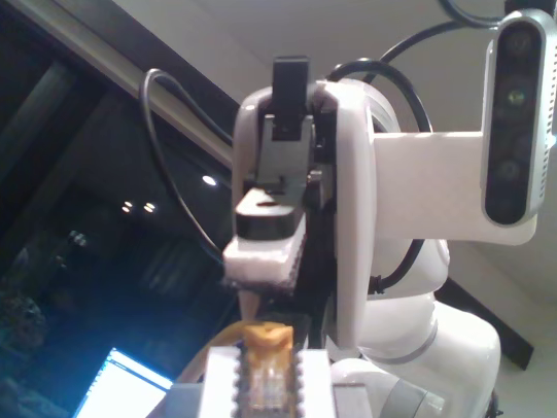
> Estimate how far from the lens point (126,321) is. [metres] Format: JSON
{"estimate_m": 2.60}
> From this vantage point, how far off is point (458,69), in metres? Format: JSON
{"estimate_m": 2.11}
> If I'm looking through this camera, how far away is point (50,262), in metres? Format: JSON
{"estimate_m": 2.47}
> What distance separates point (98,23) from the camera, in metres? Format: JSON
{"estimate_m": 2.37}
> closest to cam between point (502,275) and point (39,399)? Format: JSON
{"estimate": "point (39,399)"}
